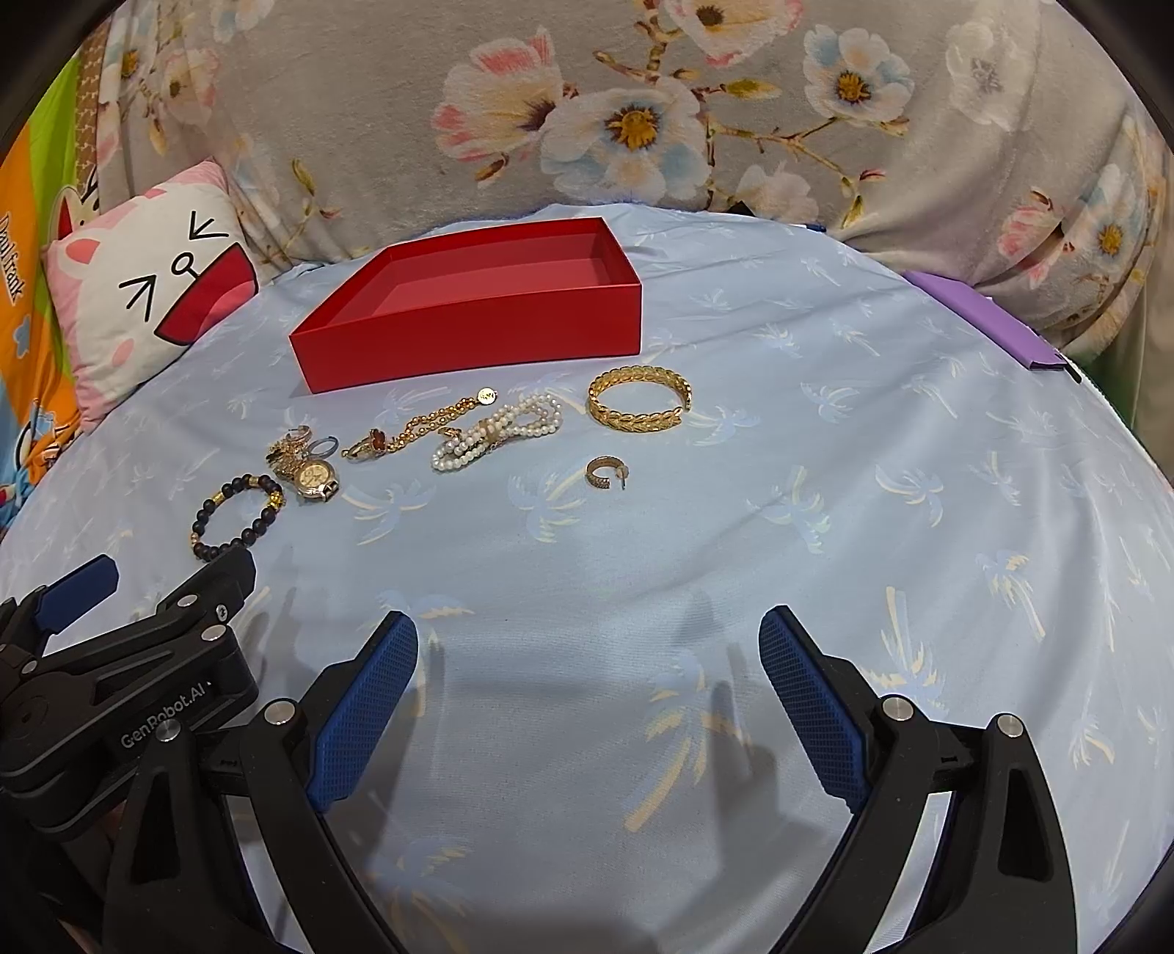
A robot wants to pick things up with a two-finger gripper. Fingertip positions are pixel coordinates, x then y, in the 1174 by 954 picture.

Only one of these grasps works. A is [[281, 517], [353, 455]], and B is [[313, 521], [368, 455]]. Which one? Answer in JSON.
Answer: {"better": "A", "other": "slips"}

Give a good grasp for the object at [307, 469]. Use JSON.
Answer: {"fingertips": [[269, 503], [340, 446]]}

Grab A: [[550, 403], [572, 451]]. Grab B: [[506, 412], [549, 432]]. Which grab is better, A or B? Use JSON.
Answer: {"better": "B", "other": "slips"}

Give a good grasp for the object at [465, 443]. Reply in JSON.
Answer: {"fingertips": [[492, 407], [506, 473]]}

